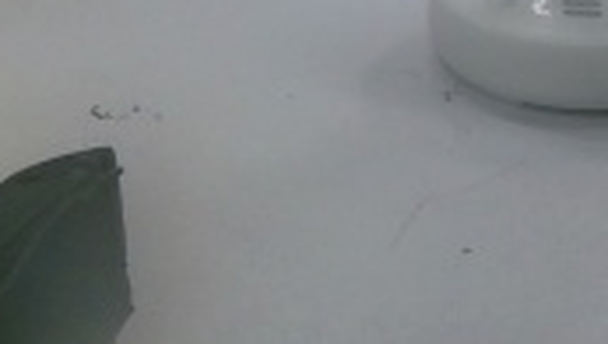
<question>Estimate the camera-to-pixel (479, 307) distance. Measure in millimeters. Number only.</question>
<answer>190</answer>
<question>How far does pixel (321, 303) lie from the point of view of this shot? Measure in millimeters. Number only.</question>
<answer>198</answer>
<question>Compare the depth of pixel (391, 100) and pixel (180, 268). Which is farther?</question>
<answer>pixel (391, 100)</answer>
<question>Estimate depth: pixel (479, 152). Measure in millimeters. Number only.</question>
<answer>246</answer>
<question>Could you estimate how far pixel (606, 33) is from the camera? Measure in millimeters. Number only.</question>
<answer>243</answer>
